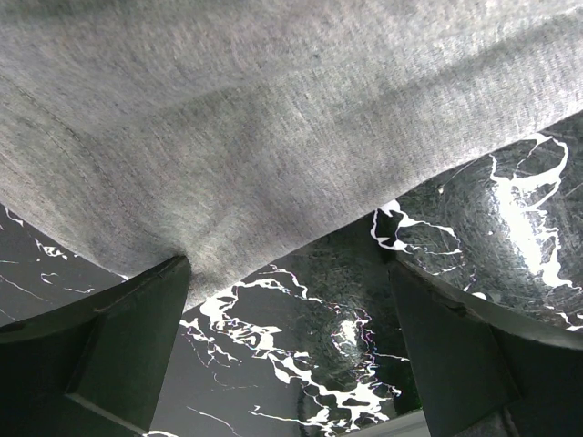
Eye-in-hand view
- depth at the spot at (281,153) (millimeters): 122
- measured depth of the grey cloth seen at (255,118) (millimeters): 117
- distance from the grey cloth seen at (255,118) to the spot at (526,157) (millimeters): 98
- the spot at (526,157)/the spot at (144,48) closer to camera: spot at (144,48)
- Euclidean the spot at (144,48)–the spot at (149,169) (millimeters): 42
- the spot at (228,251) distance from viewpoint (millimeters): 145
- the spot at (149,169) depth (millimeters): 127
